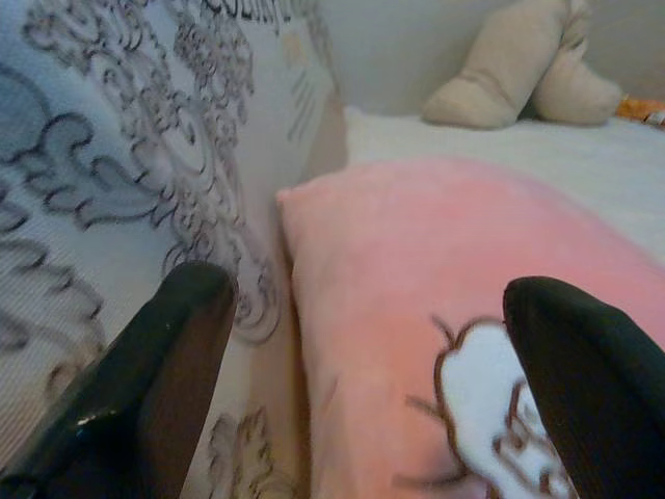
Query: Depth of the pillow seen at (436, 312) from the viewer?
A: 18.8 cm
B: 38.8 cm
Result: A
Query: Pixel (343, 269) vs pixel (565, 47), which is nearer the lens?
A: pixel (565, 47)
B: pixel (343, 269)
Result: B
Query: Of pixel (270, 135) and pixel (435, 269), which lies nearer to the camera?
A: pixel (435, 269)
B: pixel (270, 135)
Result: A
